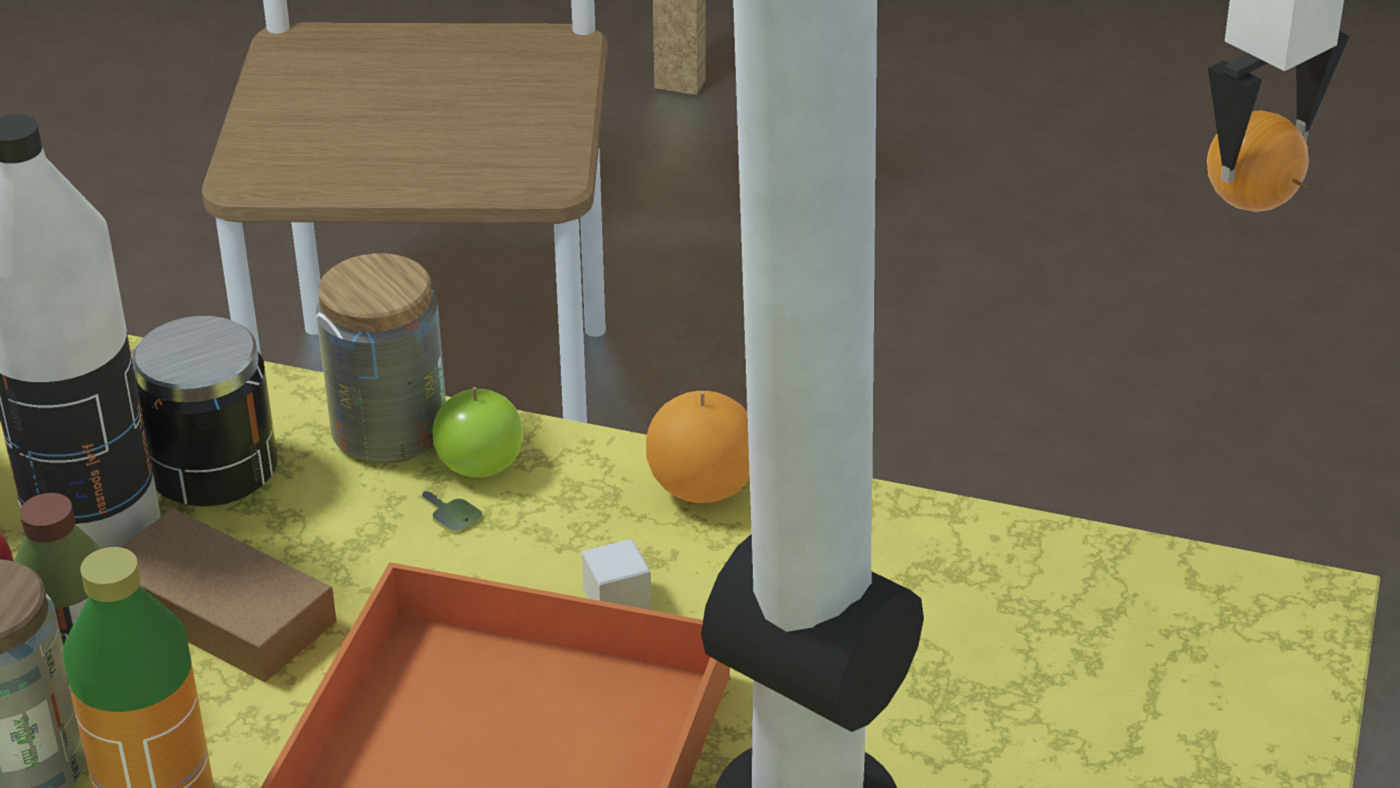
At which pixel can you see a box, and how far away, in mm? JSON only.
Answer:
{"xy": [231, 594], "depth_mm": 1507}

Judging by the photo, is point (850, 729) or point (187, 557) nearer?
point (850, 729)

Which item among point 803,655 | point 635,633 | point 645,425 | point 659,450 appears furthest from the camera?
point 645,425

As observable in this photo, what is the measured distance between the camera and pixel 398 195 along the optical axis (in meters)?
2.665

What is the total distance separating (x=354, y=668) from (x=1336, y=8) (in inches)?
29.00

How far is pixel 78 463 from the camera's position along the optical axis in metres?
1.520

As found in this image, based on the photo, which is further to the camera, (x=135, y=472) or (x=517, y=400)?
(x=517, y=400)

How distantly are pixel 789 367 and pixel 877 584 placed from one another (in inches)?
6.81

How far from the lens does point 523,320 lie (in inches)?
128.55

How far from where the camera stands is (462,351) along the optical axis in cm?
320.9

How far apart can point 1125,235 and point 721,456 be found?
6.420 ft

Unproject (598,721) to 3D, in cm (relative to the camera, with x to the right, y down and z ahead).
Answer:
(-6.2, 19.9, 145.6)

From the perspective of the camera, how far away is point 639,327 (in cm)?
325.1

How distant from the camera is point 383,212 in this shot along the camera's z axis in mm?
2659

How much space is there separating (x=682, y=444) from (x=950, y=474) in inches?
57.26

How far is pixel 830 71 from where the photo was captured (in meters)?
1.025

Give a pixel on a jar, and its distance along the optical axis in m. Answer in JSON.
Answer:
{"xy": [380, 356], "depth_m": 1.599}

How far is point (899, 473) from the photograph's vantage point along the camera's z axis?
2999mm

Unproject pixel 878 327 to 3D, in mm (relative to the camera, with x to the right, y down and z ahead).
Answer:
(242, -90, 3249)
